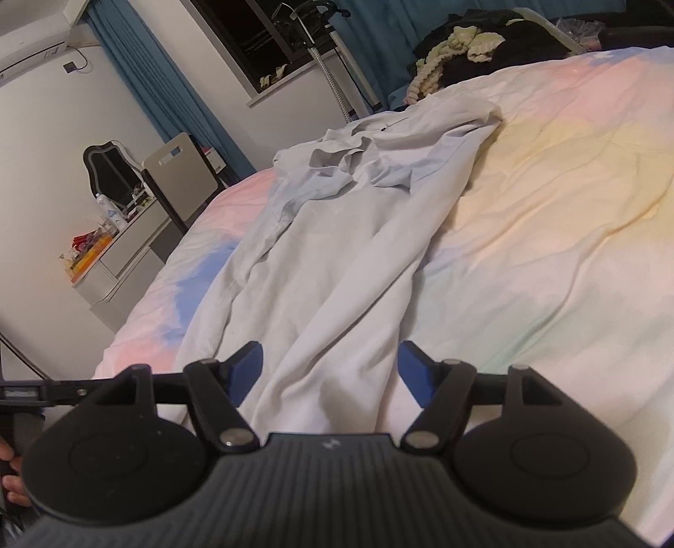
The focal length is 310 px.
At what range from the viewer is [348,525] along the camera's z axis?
38 millimetres

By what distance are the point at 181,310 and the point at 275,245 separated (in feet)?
0.604

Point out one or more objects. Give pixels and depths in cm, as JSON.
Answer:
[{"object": "cluttered dresser", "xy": [110, 257], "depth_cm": 115.1}, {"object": "chair", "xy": [185, 181], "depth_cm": 128.3}]

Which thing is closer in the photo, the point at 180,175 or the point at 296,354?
the point at 296,354

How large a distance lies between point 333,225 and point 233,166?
1.799 metres

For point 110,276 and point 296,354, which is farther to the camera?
point 110,276

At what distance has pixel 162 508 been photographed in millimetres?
36

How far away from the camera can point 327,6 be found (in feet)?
2.917

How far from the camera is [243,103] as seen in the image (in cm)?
170.8

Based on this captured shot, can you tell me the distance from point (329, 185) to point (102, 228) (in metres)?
1.396

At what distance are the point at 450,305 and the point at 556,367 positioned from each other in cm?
9.1

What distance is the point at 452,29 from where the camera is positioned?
3.328 feet

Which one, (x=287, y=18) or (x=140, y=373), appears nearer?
(x=140, y=373)

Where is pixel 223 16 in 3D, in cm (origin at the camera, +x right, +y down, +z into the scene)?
(-66.0, -159.4, 138.5)

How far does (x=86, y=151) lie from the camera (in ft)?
4.276

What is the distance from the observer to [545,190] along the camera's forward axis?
230 millimetres

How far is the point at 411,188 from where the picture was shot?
1.055ft

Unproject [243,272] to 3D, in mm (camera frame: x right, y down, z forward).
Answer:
(-110, -1, 392)
